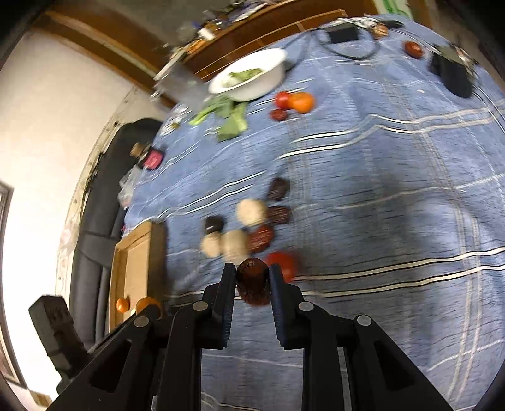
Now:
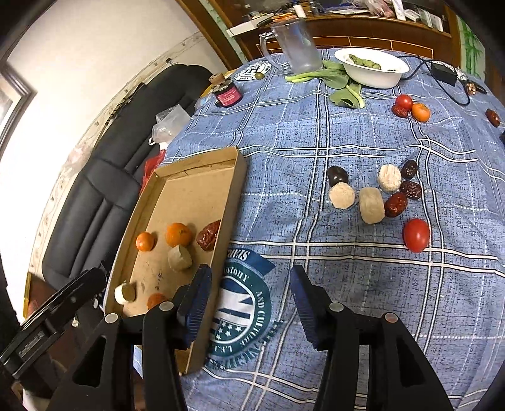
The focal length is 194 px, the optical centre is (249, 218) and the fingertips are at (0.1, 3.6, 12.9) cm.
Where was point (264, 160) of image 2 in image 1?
[173, 222]
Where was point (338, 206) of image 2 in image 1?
[212, 255]
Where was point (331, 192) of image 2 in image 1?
[205, 244]
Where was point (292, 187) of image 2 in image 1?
[185, 245]
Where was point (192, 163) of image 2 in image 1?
[133, 237]
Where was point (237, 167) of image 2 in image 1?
[153, 237]
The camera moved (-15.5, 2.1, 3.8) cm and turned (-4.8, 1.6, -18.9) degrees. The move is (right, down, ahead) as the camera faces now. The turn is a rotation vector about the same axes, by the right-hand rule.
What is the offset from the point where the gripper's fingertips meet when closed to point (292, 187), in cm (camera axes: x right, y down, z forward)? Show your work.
Match in image 1: (185, 245)
Lens distortion: small
With the camera's turn undone = (185, 245) rotated by (4.8, -1.6, 18.9) degrees = (177, 206)
Disparity in x = 177 - 292 = -115 px
Pixels from centre = 177 - 249 = -72 px
Depth = (focal length · move right - pixels from centre · move ahead) / disparity = (194 · (-15.5) - (-72) · 3.8) / (-115) = (-3007 - (-273.6)) / (-115) = -2733.4 / (-115) = 23.8 cm
Right of the camera = (x - centre x) · depth / focal length = (292 - 249) · 23.8 / 194 = 5.3 cm
Down from the camera = (y - centre y) · depth / focal length = (187 - 218) · 23.8 / 194 = -3.8 cm
From the fingertips = (right, down, depth) - fingertips = (5.3, -3.8, 23.8) - (0.1, 3.6, 12.9) = (5.2, -7.4, 10.9) cm
Between the fingers? no
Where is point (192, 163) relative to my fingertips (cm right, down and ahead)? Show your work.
Match in image 1: (133, 237)
Lens distortion: too large to triangulate
Depth ≈ 31.8 cm
Right of the camera ≈ -9.9 cm
Down from the camera ≈ -9.5 cm
From the fingertips = (right, down, depth) - fingertips = (-9.9, -9.5, 31.8) - (0.1, 3.6, 12.9) = (-10.0, -13.1, 18.9) cm
Between the fingers? no
